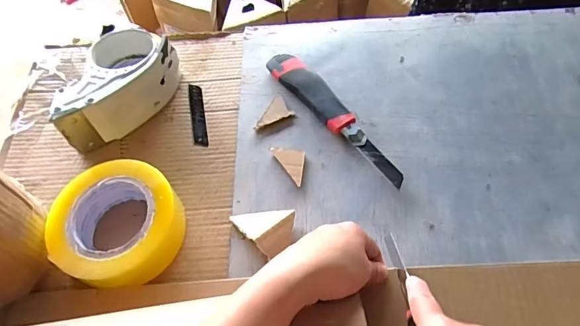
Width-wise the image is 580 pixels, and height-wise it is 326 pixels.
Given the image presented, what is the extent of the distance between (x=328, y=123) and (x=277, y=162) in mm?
74

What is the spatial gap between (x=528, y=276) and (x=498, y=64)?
0.906ft

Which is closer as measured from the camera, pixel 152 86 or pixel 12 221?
pixel 12 221

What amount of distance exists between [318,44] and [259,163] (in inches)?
7.59

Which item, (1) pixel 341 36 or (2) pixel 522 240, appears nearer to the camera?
(2) pixel 522 240

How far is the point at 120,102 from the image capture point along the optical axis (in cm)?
47.6

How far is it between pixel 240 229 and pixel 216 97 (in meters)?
0.187

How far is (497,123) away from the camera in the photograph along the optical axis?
0.485 meters

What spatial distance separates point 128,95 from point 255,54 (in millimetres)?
168

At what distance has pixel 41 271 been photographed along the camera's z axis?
0.409 m

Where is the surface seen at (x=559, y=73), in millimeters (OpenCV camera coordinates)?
(326, -109, 512)

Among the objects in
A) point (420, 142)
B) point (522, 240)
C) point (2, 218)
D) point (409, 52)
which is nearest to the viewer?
point (2, 218)

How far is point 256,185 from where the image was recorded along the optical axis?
0.463m

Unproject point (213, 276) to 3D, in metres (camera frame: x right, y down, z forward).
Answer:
(-0.076, 0.113, 0.421)

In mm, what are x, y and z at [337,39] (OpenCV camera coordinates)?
(63, -165, 565)

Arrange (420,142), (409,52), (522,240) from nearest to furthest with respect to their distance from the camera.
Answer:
(522,240)
(420,142)
(409,52)

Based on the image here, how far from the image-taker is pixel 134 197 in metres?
0.470

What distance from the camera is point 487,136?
0.477 metres

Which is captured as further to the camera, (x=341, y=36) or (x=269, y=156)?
(x=341, y=36)

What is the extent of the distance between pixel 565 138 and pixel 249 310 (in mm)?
406

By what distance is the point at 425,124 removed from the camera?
0.492 metres

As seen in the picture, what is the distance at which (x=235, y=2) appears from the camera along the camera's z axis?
47.60 inches

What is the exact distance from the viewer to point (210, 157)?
1.605ft
